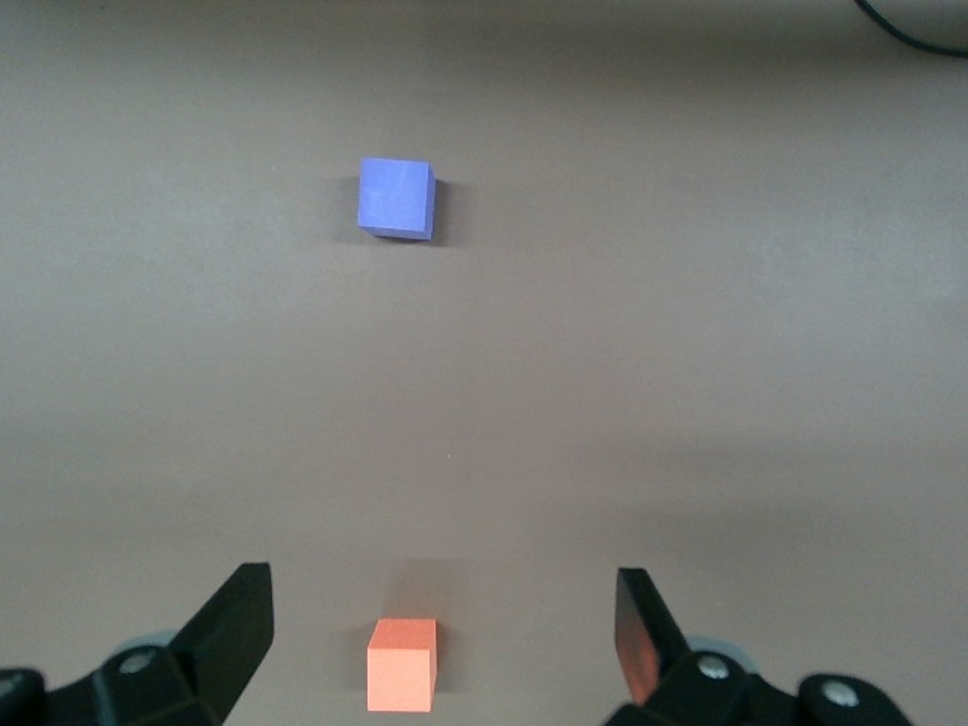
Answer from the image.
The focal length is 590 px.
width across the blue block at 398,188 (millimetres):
64
